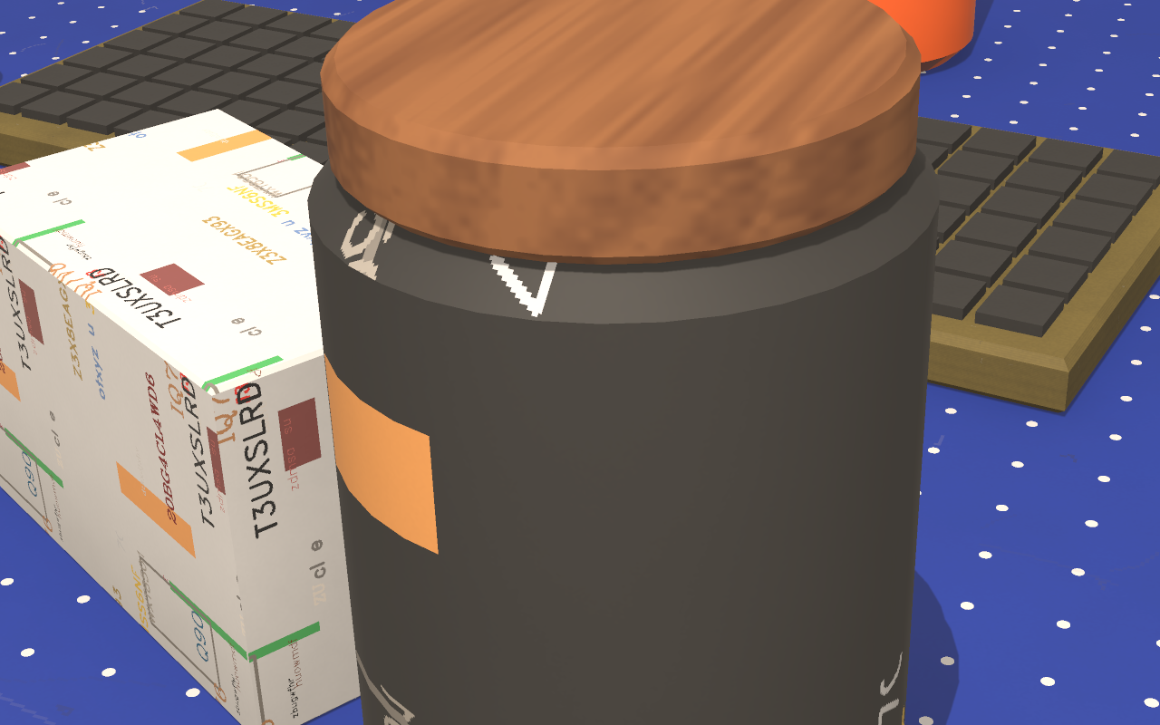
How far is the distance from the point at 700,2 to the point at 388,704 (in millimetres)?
110

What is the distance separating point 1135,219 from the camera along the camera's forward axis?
48.5cm

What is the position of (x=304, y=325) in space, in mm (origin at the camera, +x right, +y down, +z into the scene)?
(-47, -6, 317)

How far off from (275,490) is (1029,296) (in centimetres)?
20.5

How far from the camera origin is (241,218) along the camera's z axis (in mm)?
358

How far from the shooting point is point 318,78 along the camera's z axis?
589mm

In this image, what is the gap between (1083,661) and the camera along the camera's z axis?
1.139 ft

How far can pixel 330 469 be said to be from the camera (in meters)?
0.32

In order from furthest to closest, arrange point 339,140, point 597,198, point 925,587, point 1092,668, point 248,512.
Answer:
point 925,587 > point 1092,668 > point 248,512 > point 339,140 > point 597,198

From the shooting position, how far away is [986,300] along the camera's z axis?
44.0 centimetres

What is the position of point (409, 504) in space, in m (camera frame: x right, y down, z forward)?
(-0.022, 0.019, 0.246)

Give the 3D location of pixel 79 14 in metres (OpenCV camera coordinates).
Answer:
(-0.189, -0.132, 0.710)

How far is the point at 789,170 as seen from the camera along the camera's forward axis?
22.1cm

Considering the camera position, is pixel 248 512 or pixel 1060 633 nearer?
pixel 248 512

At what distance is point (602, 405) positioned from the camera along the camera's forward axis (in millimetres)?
226

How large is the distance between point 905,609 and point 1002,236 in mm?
218

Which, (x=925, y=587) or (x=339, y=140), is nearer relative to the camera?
(x=339, y=140)

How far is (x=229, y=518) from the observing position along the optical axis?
1.016 feet

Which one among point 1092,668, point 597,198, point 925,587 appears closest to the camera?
point 597,198

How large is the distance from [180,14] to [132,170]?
0.937 ft

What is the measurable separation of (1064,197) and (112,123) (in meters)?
0.28

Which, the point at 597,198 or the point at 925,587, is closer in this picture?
the point at 597,198
